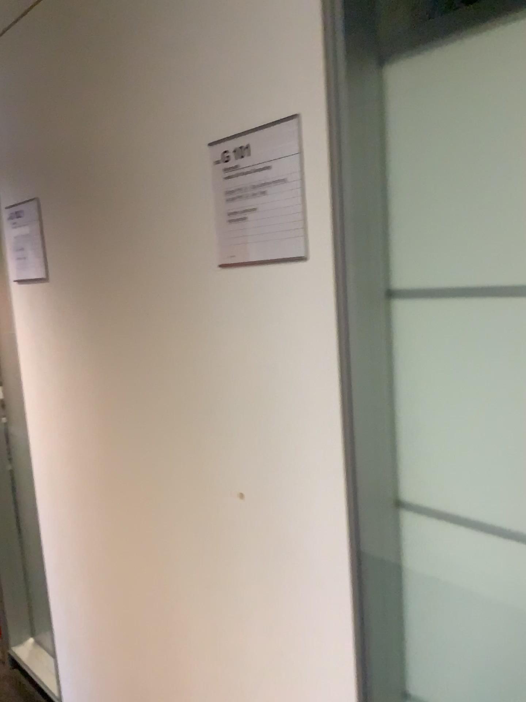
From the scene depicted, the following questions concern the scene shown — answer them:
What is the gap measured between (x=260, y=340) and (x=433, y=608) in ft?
1.72

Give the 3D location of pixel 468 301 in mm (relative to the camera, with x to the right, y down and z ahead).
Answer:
(298, -60, 847)

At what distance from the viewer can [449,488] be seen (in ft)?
2.99

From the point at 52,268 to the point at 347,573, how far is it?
42.9 inches

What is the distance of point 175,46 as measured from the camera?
1070 mm

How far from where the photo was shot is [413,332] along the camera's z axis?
0.92m

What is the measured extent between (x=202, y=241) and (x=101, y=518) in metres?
0.86

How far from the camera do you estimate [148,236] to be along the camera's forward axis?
1218 mm

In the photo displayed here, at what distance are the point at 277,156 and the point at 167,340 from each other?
1.53 ft

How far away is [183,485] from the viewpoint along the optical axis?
1.25 metres

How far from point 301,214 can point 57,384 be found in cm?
101

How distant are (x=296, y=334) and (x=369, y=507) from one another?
300 millimetres

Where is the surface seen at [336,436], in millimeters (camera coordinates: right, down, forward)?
(117, 144, 915)

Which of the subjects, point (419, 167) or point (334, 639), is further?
point (334, 639)

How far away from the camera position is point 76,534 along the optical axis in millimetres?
1678

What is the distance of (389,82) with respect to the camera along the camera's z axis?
90 centimetres

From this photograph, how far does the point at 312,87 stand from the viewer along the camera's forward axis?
86 cm

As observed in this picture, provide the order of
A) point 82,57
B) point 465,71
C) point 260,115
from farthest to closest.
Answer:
point 82,57 > point 260,115 > point 465,71

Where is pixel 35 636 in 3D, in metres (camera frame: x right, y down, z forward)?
(-0.88, 1.14, 2.29)

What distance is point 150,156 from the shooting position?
1172mm

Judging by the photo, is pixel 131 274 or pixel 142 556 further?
pixel 142 556

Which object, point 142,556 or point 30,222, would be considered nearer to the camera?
point 142,556

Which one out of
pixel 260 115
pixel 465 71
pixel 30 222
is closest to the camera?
pixel 465 71
